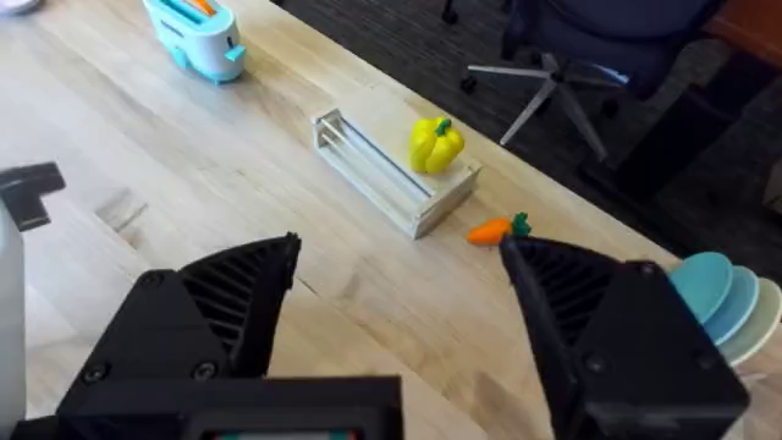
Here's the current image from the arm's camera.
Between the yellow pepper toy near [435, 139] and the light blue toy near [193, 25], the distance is 0.349 m.
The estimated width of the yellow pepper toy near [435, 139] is 0.057 m.
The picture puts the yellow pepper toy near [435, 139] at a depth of 0.476 m.
